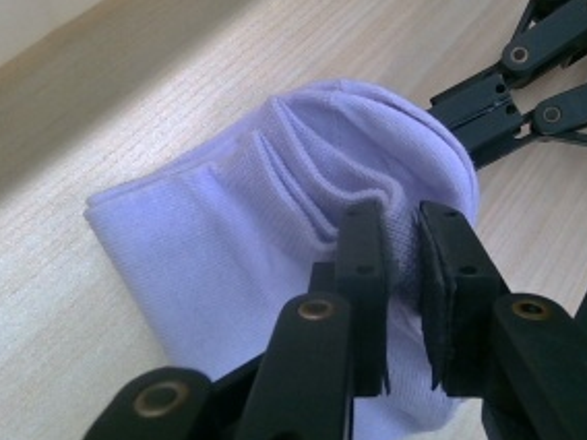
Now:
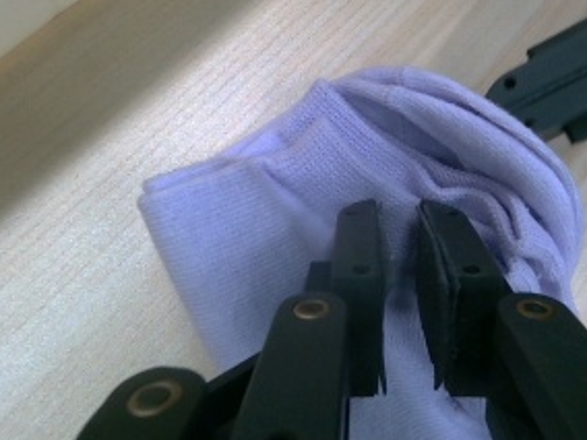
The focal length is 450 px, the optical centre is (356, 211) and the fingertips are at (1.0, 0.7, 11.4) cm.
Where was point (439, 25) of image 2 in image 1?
[373, 53]
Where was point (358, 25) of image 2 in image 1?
[307, 50]
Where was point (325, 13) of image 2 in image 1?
[280, 38]
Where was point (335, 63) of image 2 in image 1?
[288, 79]
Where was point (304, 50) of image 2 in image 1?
[262, 68]
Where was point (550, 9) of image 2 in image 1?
[464, 44]
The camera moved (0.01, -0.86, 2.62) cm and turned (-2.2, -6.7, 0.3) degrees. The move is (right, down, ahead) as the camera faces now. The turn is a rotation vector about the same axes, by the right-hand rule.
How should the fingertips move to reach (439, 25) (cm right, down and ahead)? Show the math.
Match in image 1: (373, 53)
Lens distortion: small
Corrected for the turn = (373, 53) rotated by (2.2, 6.7, -0.3) degrees = (426, 31)
Disparity in x = 426 - 439 = -13 px
Pixels from centre = 426 - 356 = 70 px
Depth = (focal length × move right - pixels from centre × move ahead) / disparity = (450 × 0.01 - 70 × 2.62) / (-13) = (4.5 - 183.4) / (-13) = -178.9 / (-13) = 13.8 cm
Right of the camera = (x - centre x) × depth / focal length = (439 - 356) × 13.8 / 450 = 2.5 cm
Down from the camera = (y - centre y) × depth / focal length = (25 - 211) × 13.8 / 450 = -5.7 cm
From the fingertips = (right, down, depth) - fingertips = (2.5, -5.7, 13.8) - (1.0, 0.7, 11.4) = (1.5, -6.4, 2.4) cm
Between the fingers? no
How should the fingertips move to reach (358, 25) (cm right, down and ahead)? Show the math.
Match in image 1: (307, 50)
Lens distortion: small
Corrected for the turn = (307, 50) rotated by (2.2, 6.7, -0.3) degrees = (359, 31)
Disparity in y = 31 - 25 = 6 px, too small to triangulate
Depth by eye ≈ 12.9 cm
Right of the camera = (x - centre x) × depth / focal length = (358 - 356) × 12.9 / 450 = 0.1 cm
Down from the camera = (y - centre y) × depth / focal length = (25 - 211) × 12.9 / 450 = -5.3 cm
From the fingertips = (right, down, depth) - fingertips = (0.1, -5.3, 12.9) - (1.0, 0.7, 11.4) = (-0.9, -6.0, 1.5) cm
Between the fingers? no
